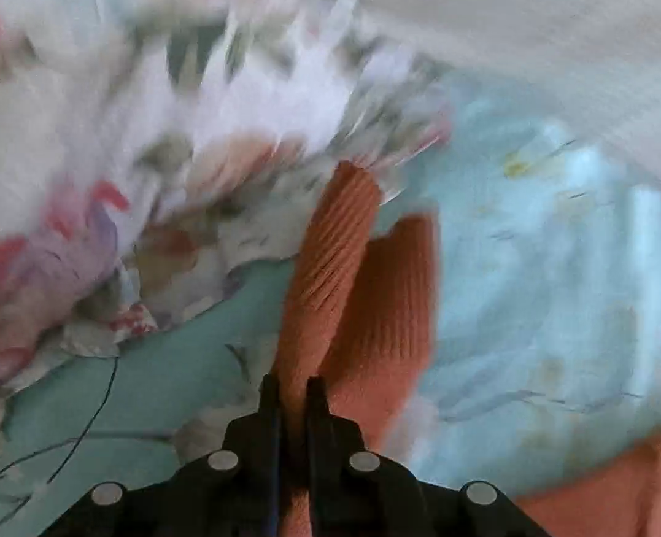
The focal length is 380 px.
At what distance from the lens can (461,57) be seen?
0.28m

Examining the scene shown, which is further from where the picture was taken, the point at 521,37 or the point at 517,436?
the point at 521,37

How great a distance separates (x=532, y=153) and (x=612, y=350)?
6.16 inches

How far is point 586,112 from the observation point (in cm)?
26.2

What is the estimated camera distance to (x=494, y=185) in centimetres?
23.7

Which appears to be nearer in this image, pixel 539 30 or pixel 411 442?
pixel 411 442

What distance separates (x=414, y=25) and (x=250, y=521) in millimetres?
353

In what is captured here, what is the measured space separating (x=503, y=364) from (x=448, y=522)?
0.13 m

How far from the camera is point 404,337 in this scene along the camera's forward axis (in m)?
0.15

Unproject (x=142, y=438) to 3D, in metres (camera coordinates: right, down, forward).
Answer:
(-0.079, 0.073, 0.136)

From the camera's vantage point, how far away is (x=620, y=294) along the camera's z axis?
20.4 cm

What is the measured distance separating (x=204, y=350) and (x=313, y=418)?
0.08 metres

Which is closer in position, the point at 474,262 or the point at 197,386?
the point at 197,386

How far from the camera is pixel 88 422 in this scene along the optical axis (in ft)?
0.45

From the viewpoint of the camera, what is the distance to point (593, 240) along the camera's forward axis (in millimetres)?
223

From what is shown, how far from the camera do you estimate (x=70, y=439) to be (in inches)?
5.11

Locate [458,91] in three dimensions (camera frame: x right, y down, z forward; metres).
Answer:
(0.110, -0.149, 0.282)
